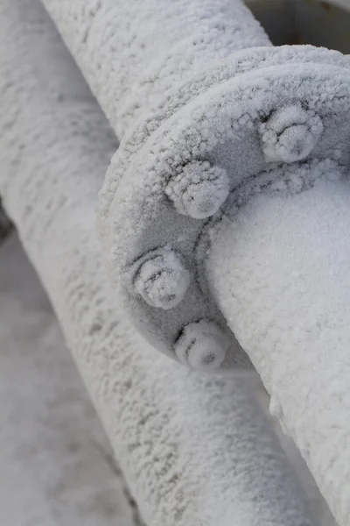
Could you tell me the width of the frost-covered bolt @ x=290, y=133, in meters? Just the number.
0.036
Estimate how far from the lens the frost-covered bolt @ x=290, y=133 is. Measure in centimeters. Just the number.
62.1
